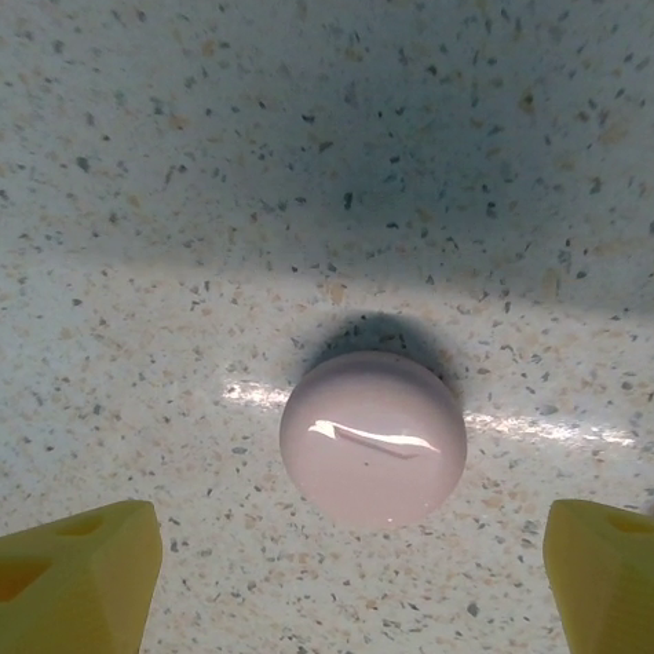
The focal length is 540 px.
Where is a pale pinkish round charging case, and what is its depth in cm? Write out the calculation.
Position in the image: (373, 434)
Opposite edges: (280, 439), (466, 439)
Size in the image = 466 - 280 = 186 px
Physical size ~ 4.9 cm
Depth = focal length * physical size / size in the image = 540 * 4.9 / 186 = 14.2 cm
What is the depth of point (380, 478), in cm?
13.9
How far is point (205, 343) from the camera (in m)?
0.15
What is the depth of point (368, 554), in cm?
16.8
